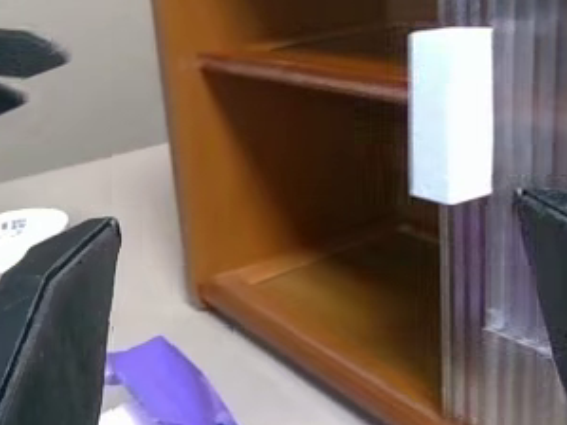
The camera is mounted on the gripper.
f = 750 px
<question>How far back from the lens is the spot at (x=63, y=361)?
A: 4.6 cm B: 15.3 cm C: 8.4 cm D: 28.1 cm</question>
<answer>C</answer>
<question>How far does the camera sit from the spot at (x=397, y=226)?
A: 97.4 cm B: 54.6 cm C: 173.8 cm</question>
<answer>B</answer>
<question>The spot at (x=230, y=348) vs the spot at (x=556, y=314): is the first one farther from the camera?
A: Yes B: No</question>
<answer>A</answer>
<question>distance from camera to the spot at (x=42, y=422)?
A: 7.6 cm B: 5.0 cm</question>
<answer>A</answer>
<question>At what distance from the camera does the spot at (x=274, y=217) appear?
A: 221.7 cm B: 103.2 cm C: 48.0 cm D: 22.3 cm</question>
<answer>C</answer>
